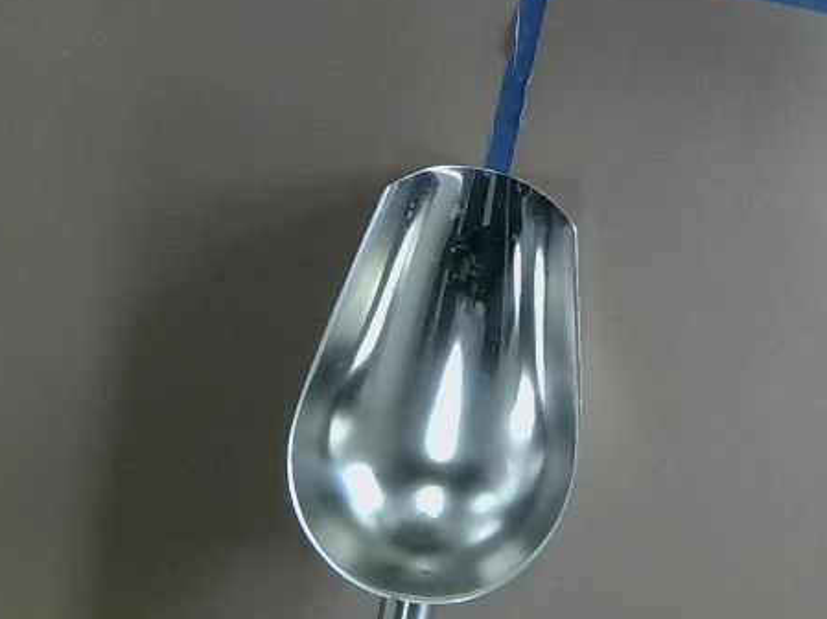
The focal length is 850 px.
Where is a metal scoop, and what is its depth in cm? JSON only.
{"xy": [433, 435], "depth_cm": 29.9}
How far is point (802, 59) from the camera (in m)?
0.327
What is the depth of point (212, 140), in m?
0.319
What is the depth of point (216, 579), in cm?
33.2
